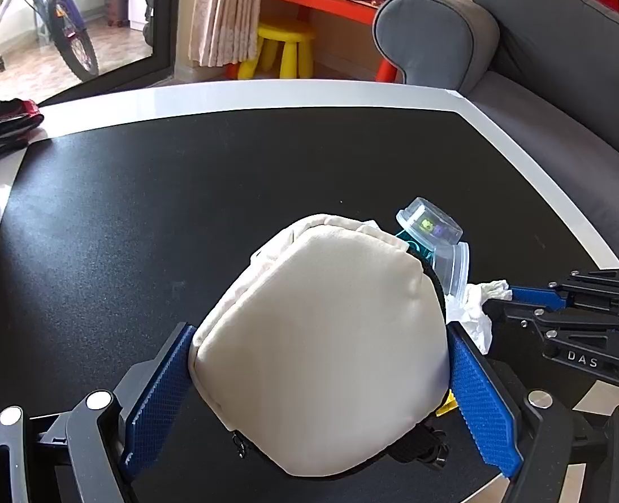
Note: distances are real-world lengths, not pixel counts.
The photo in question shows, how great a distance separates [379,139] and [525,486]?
0.41 metres

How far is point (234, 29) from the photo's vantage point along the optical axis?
1.10 m

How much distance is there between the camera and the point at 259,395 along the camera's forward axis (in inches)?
3.84

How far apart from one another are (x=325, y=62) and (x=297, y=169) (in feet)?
4.96

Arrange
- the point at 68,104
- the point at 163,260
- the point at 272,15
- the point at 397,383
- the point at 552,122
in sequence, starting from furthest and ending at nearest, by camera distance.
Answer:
the point at 272,15 > the point at 552,122 > the point at 68,104 > the point at 163,260 > the point at 397,383

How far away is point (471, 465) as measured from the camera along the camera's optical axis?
18.0 cm

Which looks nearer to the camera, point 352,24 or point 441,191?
point 441,191

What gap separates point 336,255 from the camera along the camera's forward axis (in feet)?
0.32

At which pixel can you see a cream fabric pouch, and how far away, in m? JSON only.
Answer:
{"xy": [321, 353], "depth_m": 0.097}

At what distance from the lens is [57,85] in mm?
1096

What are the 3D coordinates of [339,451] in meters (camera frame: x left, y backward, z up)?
(-0.009, -0.098, -0.064)

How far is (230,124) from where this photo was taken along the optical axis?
1.222ft

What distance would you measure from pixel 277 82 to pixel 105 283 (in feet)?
1.24

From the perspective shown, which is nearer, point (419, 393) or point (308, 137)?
point (419, 393)

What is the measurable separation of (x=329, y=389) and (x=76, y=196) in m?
0.29

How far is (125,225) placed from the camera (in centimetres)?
25.7

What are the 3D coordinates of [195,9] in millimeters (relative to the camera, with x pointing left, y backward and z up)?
(449, -1047, 922)

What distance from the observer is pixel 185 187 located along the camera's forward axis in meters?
0.30
